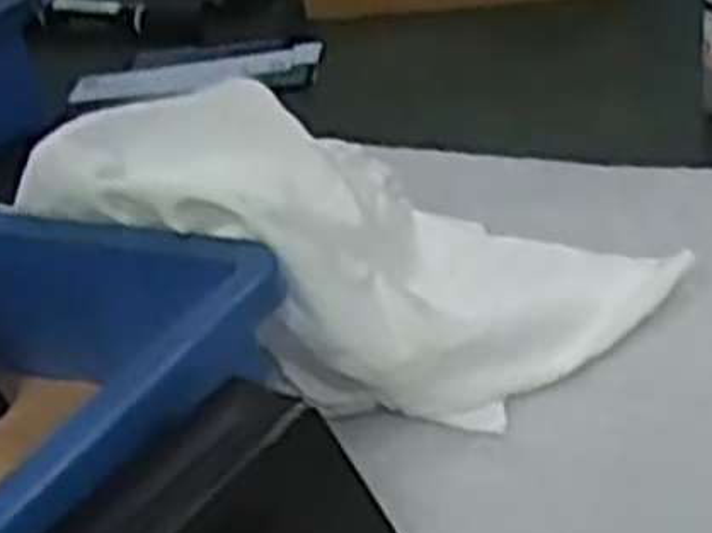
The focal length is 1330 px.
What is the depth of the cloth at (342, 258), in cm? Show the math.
Opposite edges: (32, 151), (583, 366)
Real size ≈ 19.2 cm
Size in the image = √((583 − 32)² + (366 − 151)²) = 591 px
Depth = focal length × real size ÷ size in the image = 1330 × 19.2 ÷ 591 = 43.2 cm
